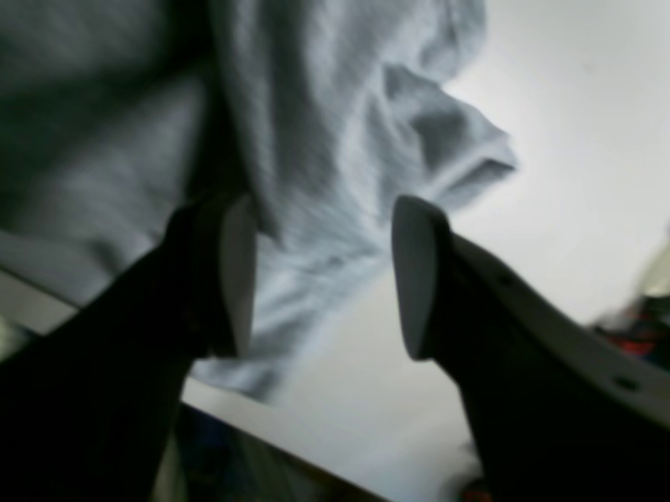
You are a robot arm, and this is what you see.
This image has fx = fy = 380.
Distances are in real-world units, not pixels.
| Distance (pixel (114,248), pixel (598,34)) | 32.0 cm. |
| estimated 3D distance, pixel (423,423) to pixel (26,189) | 48.3 cm. |
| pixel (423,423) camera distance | 48.9 cm. |
